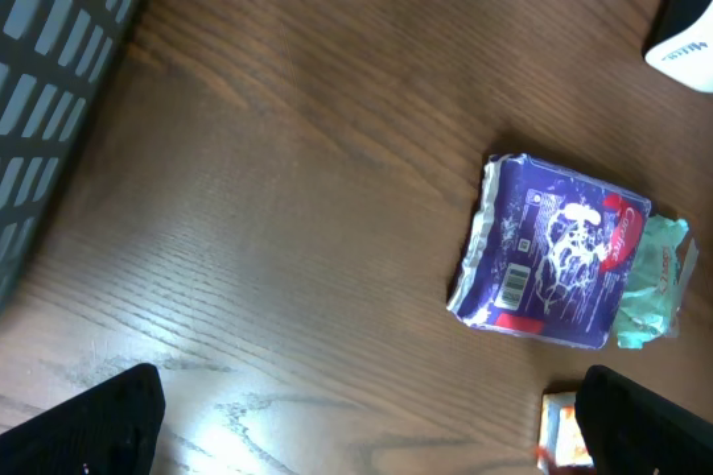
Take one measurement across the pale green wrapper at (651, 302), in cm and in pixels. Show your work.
Real size ≈ 11.6 cm
Endpoints: (638, 348), (676, 219)
Apparent size = √((676 − 638)² + (348 − 219)²) = 134 px
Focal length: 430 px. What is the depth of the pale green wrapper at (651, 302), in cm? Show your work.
Distance = focal length × real size ÷ apparent size = 430 × 11.6 ÷ 134 = 37.2 cm
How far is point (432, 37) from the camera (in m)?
0.325
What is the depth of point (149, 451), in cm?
9.3
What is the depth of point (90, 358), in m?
0.300
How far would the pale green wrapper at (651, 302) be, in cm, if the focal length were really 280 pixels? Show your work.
Distance = focal length × real size ÷ apparent size = 280 × 11.6 ÷ 134 = 24.2 cm
